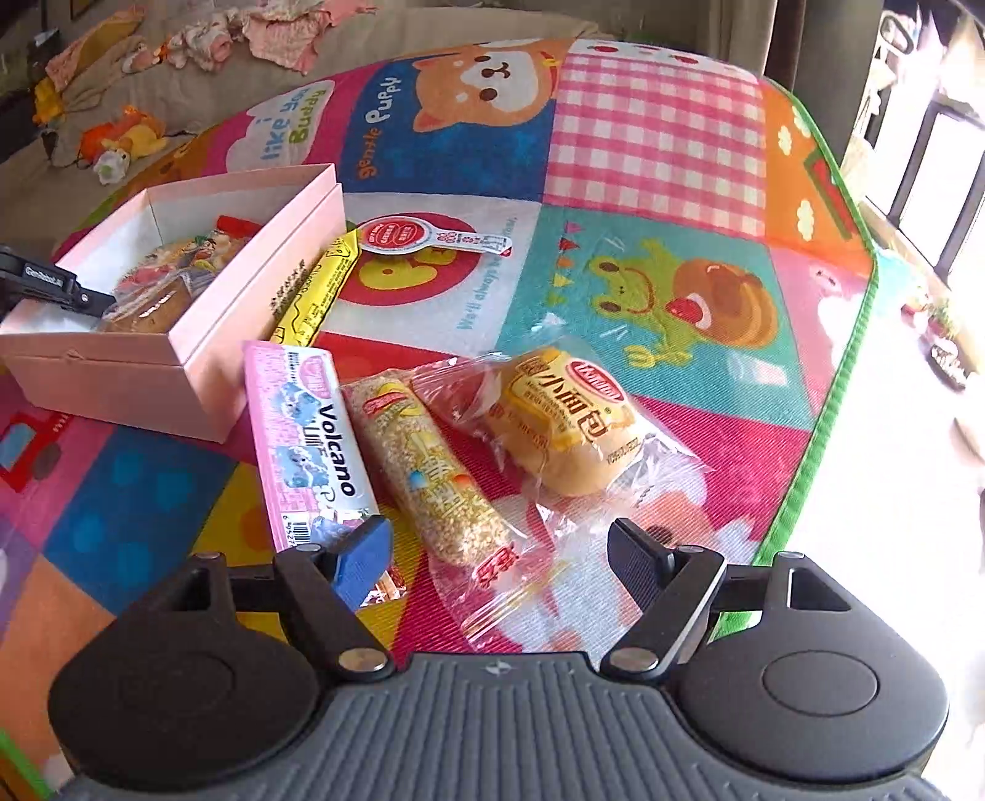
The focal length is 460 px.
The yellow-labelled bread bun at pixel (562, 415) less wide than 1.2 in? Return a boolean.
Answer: false
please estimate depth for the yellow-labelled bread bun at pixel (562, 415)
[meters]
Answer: 0.174 m
